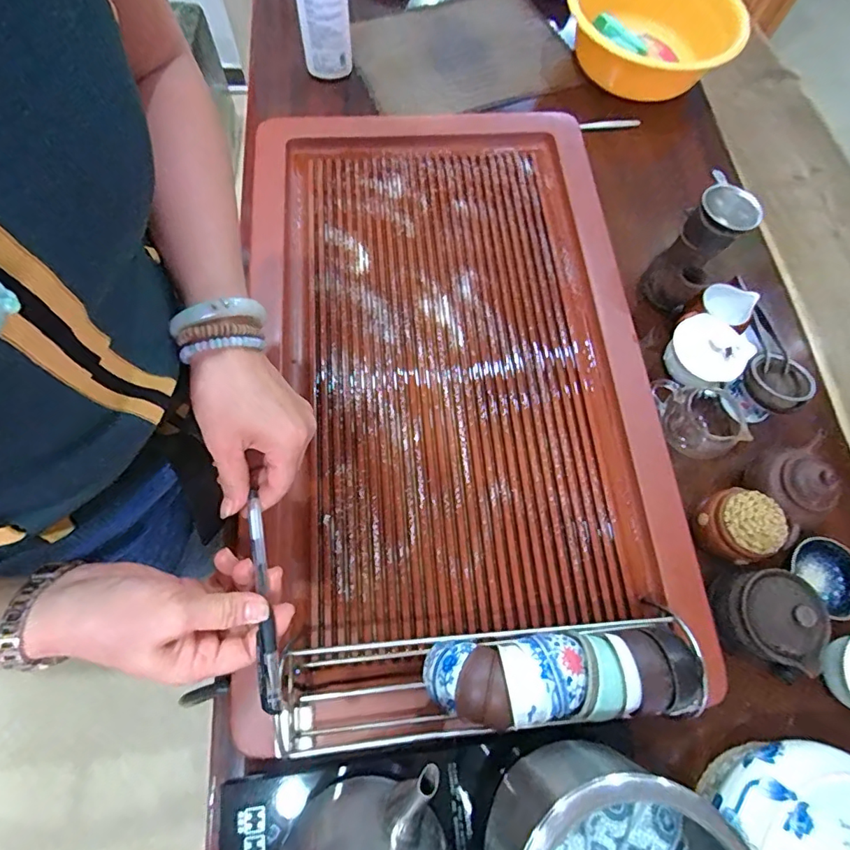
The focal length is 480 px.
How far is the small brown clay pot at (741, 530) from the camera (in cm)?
52.1
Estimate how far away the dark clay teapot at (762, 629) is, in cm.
48.5
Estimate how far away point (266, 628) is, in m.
0.324
